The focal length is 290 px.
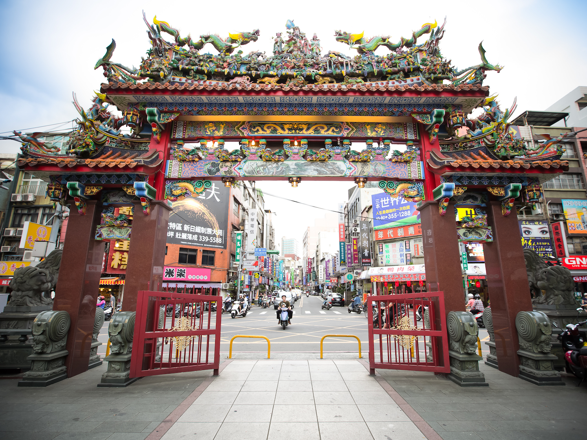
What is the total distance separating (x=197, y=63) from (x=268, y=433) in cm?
818

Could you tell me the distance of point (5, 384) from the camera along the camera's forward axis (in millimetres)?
5747

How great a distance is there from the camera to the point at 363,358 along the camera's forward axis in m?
8.07

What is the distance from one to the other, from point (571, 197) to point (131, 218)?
101 feet

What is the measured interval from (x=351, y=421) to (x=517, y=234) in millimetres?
5591

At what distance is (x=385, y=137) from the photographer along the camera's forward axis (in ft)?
24.3

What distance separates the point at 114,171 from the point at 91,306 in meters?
3.23

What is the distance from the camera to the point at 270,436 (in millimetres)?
3707

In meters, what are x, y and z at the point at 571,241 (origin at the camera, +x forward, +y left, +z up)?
(22.02, -21.88, -1.68)

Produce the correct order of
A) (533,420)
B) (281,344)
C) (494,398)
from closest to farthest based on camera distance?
(533,420), (494,398), (281,344)

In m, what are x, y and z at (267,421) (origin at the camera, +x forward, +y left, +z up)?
(4.14, 0.37, -2.89)

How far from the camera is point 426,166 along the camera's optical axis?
23.1 feet

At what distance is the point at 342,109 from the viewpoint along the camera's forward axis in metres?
7.28

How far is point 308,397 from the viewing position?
5041 millimetres

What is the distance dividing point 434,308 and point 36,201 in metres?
31.1

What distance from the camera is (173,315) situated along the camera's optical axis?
6.00 m

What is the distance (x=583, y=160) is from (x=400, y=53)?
26.2 m

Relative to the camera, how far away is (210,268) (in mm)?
29959

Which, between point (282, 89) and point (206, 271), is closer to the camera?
point (282, 89)

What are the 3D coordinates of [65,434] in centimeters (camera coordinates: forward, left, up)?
(381, 293, -277)

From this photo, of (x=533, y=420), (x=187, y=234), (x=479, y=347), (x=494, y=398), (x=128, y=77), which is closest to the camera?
(x=533, y=420)

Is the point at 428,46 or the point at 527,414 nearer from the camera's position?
the point at 527,414

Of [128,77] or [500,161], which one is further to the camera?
[128,77]
